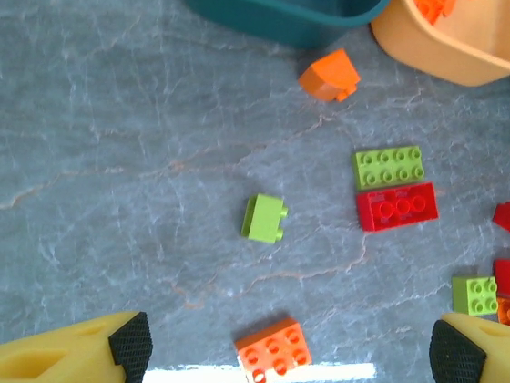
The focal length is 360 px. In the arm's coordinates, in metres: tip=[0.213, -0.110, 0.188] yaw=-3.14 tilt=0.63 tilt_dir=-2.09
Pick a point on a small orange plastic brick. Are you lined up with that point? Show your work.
Small orange plastic brick: at (277, 350)
Where the gripper would land if it went straight down: (209, 265)
Error right in the picture: about 0.045 m
Error up in the picture: about -0.059 m
Picture right, in the arm's axes = (cos(yaw), sin(yaw)) = (cos(-3.14), sin(-3.14)) = (-1.000, -0.002)
Picture up, in the arm's axes = (-sin(yaw), cos(yaw)) = (0.002, -1.000)
Move = error right * picture right + error up * picture up = 0.045 * (-1.000, -0.002) + (-0.059) * (0.002, -1.000) = (-0.045, 0.059) m
New position = tip + move = (0.213, -0.110) + (-0.045, 0.059) = (0.168, -0.051) m
Distance to move = sqrt((-0.045)^2 + 0.059^2) = 0.074 m
Lined up (within 0.02 m)? 0.074 >= 0.02, so no
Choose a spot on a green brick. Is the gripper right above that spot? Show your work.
Green brick: at (386, 168)
Where the gripper would land if it went straight down: (209, 265)
Error right in the picture: about 0.146 m
Error up in the picture: about 0.077 m
Picture right, in the arm's axes = (cos(yaw), sin(yaw)) = (cos(-3.14), sin(-3.14)) = (-1.000, -0.002)
Picture up, in the arm's axes = (-sin(yaw), cos(yaw)) = (0.002, -1.000)
Move = error right * picture right + error up * picture up = 0.146 * (-1.000, -0.002) + 0.077 * (0.002, -1.000) = (-0.146, -0.077) m
New position = tip + move = (0.213, -0.110) + (-0.146, -0.077) = (0.067, -0.187) m
Distance to move = sqrt((-0.146)^2 + (-0.077)^2) = 0.165 m
Lined up (within 0.02 m)? 0.165 >= 0.02, so no
